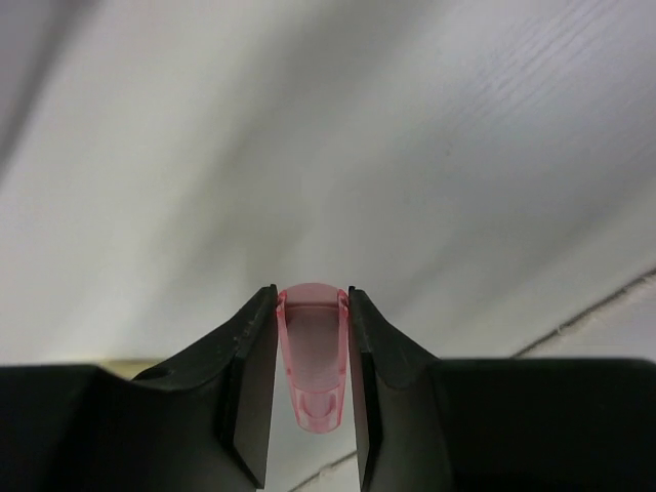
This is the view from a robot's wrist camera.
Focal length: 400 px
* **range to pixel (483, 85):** 157 millimetres
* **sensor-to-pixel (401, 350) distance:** 86 millimetres
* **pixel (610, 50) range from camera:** 150 millimetres
